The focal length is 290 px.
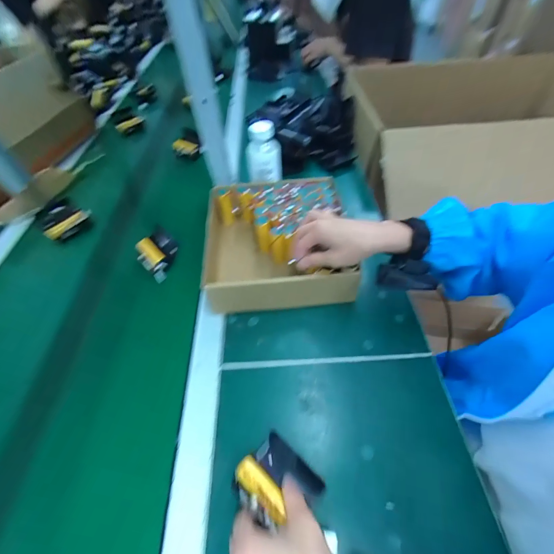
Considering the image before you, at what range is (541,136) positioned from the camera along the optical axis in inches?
23.83

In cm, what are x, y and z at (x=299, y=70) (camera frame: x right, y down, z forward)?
(9.7, -87.7, 121.7)

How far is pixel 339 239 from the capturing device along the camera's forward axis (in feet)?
1.16

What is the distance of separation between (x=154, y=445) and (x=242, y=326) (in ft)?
0.78

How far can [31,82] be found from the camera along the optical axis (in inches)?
31.48

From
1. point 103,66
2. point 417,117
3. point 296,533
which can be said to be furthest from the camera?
point 417,117

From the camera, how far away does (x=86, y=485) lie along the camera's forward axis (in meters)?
0.39

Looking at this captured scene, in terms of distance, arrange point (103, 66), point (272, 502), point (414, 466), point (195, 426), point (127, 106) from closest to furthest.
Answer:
point (272, 502) → point (414, 466) → point (195, 426) → point (127, 106) → point (103, 66)

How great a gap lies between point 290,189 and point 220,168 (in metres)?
0.22

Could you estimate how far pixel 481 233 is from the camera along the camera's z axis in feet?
1.13

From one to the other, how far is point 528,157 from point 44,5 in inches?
77.78

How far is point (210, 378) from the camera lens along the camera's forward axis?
400 mm

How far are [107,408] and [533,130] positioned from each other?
3.175 ft

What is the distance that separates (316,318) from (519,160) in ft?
2.02

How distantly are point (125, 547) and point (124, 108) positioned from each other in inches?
39.85

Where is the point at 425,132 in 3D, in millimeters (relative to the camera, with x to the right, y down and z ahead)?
(298, -290, 574)

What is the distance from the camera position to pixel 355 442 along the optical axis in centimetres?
34.6

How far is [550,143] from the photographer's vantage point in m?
0.62

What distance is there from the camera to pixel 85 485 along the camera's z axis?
390 millimetres

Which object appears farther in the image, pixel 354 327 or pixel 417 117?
pixel 417 117

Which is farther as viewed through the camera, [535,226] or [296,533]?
[535,226]

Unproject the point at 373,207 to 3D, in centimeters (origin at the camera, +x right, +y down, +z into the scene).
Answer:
(20.8, -14.8, 61.5)

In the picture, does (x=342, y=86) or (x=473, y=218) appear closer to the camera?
(x=473, y=218)
